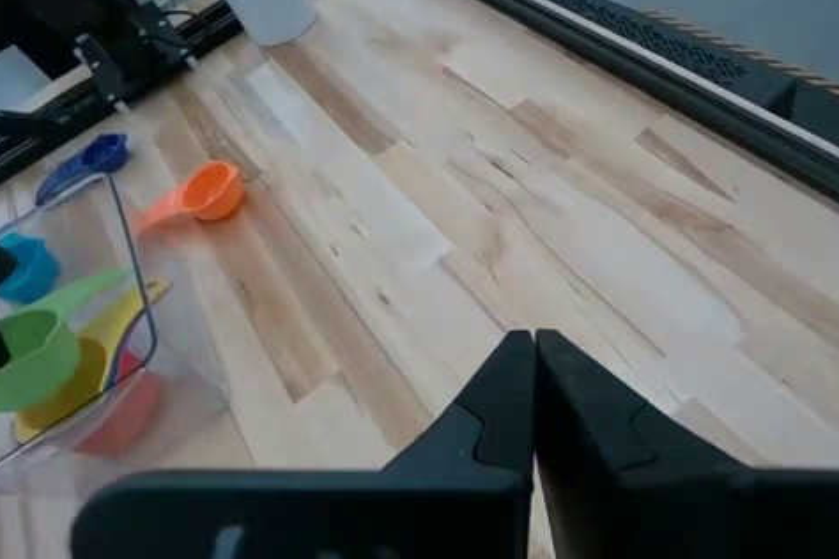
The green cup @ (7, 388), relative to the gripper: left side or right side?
Left, as far as I can tell.
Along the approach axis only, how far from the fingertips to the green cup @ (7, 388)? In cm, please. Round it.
23 centimeters ahead.
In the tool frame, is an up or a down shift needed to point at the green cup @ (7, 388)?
Move down.
